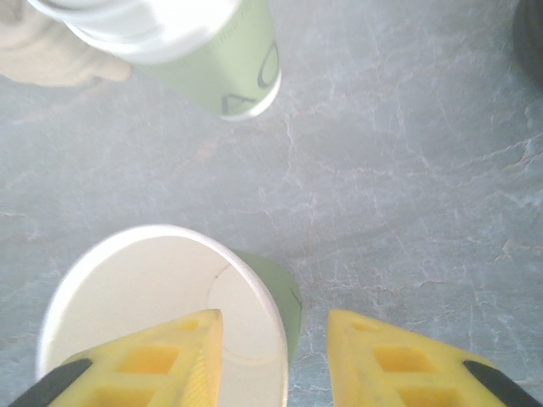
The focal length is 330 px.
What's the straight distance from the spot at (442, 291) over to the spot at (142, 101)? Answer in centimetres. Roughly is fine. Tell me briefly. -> Straight line: 24 cm.
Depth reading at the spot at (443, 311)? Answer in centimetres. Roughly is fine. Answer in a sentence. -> I'd estimate 18 cm.
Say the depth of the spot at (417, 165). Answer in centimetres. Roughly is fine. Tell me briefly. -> 20 cm.
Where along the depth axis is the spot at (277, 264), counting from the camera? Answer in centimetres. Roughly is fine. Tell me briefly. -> Approximately 20 cm.
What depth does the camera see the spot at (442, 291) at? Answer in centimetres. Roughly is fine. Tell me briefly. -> Maybe 18 cm.
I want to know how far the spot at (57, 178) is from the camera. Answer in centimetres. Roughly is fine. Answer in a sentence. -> It's roughly 26 cm from the lens.
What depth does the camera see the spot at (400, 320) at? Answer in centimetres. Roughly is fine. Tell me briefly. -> 19 cm.
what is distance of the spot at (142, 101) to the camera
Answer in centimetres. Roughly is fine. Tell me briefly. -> About 25 cm from the camera.
